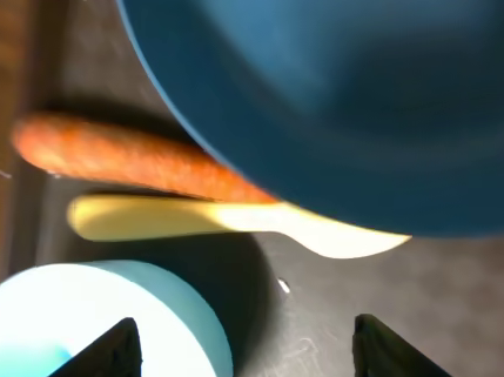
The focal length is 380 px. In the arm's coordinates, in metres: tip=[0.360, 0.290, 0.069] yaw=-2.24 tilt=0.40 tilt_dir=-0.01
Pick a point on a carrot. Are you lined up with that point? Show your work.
Carrot: pixel (80, 148)
Spot straight below the gripper: (283, 268)
Offset right in the image ≈ -0.081 m
Offset up in the image ≈ 0.052 m
Image right, in the arm's axes = (cos(yaw), sin(yaw)) = (cos(-2.24), sin(-2.24)) = (-0.620, -0.784)
Image up, in the arm's axes = (-sin(yaw), cos(yaw)) = (0.784, -0.620)
Move = offset right × image right + offset up × image up = -0.081 × (-0.620, -0.784) + 0.052 × (0.784, -0.620) = (0.091, 0.031) m
New position = tip + move = (0.360, 0.290) + (0.091, 0.031) = (0.451, 0.321) m
Distance to move = √(0.091² + 0.031²) = 0.096 m
Lined up (within 0.02 m)? 0.096 ≥ 0.02, so no
